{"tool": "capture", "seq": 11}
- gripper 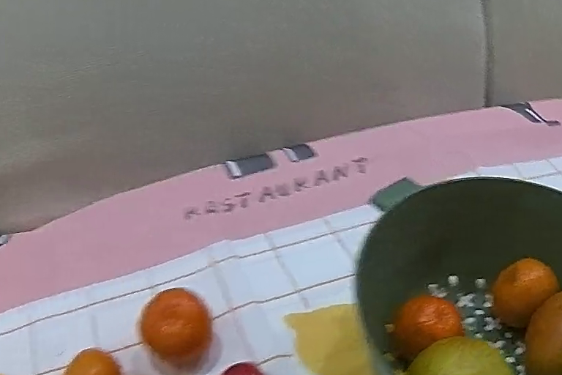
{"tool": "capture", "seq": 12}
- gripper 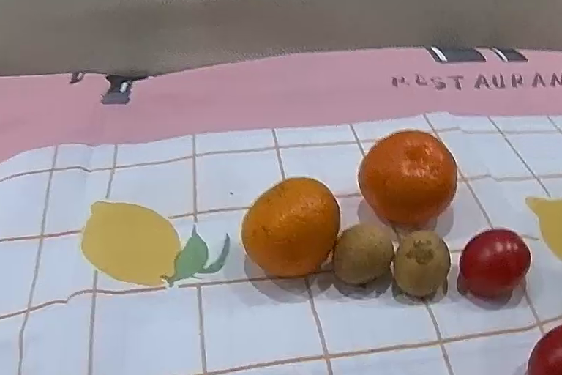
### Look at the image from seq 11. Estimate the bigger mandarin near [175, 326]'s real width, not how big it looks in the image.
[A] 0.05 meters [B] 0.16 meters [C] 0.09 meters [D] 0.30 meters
A

